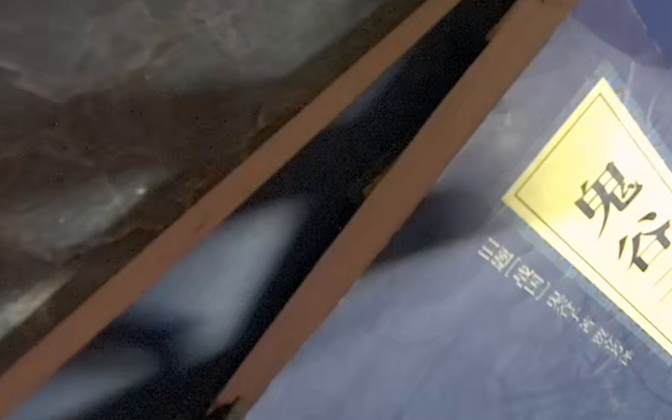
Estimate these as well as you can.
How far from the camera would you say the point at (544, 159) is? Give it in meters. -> Estimated at 0.106 metres.
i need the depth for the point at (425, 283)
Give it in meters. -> About 0.111 metres.
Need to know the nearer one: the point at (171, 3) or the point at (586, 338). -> That would be the point at (171, 3).
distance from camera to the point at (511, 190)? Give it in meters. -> It's about 0.107 metres away.
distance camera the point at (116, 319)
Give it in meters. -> Estimated at 0.105 metres.
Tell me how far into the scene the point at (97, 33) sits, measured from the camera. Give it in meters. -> Roughly 0.096 metres from the viewpoint.
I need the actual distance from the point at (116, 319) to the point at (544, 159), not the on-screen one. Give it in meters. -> About 0.076 metres.
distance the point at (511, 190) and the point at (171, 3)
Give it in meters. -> I get 0.066 metres.
